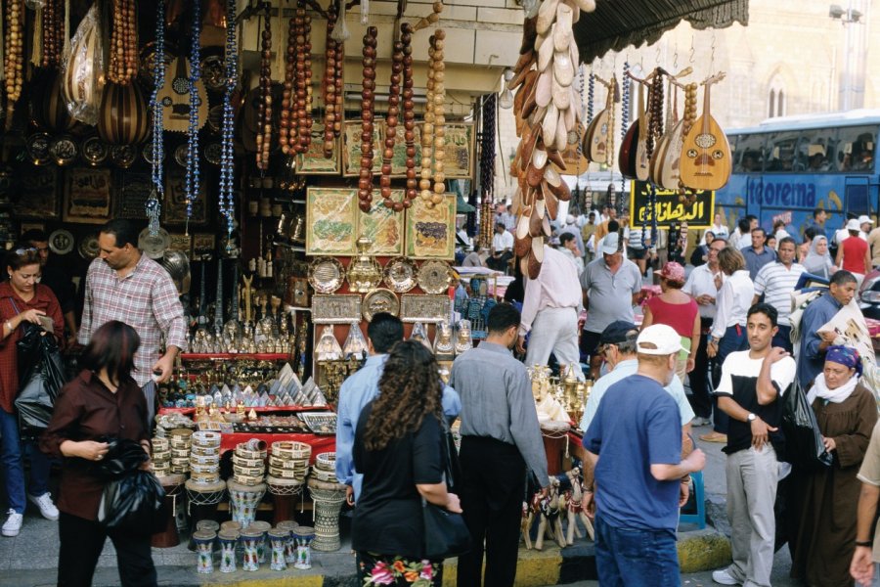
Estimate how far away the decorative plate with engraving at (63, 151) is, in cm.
964.1
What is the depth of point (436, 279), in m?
7.684
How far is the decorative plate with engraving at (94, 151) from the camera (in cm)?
987.5
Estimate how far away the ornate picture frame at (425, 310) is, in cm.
772.7
